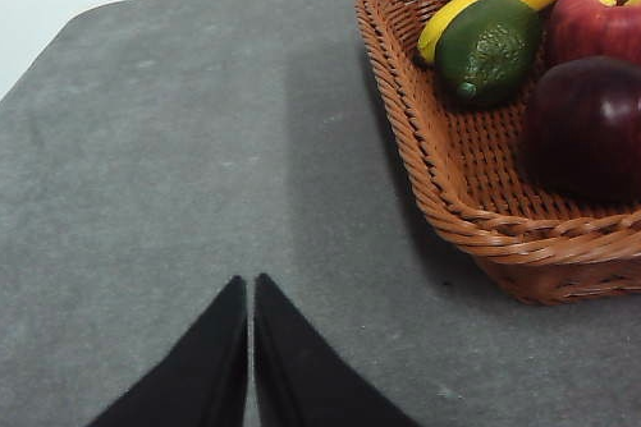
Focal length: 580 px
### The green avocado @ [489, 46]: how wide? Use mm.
52

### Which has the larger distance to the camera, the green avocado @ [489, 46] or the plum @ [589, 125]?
green avocado

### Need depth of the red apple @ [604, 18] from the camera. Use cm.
29.3

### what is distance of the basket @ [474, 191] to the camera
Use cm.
29.8

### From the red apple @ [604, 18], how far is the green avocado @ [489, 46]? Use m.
0.056

